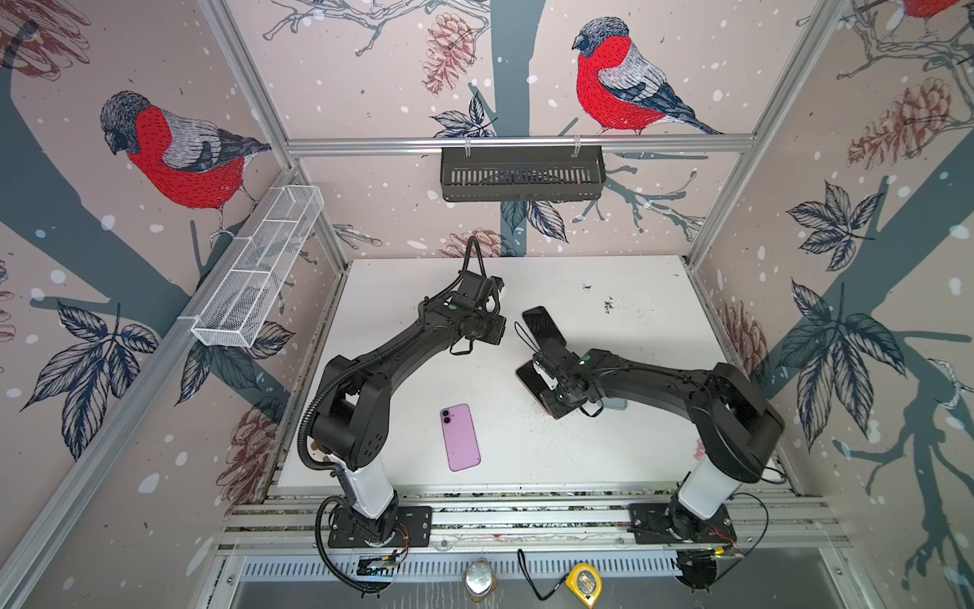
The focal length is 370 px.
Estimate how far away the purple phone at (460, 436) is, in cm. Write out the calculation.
Physical size ≈ 15.2 cm
Edges: (453, 403), (466, 469)
Size in pixels = √((466 − 453)² + (469 − 403)²) = 67 px
Depth = focal length × physical size ÷ size in pixels = 370 × 15.2 ÷ 67 = 83.9 cm
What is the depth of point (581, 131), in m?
0.953
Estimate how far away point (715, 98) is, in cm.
88.2
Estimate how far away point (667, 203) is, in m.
1.107
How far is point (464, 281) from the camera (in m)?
0.725
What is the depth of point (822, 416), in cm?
76.8
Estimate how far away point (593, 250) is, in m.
1.253
